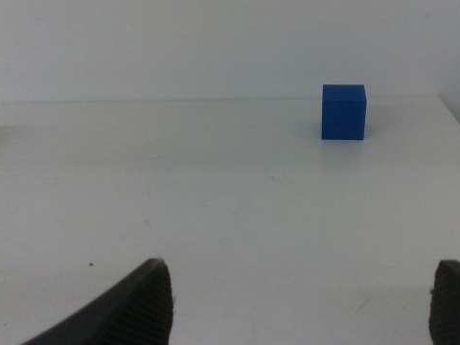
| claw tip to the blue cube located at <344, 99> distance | 39.6 cm. |
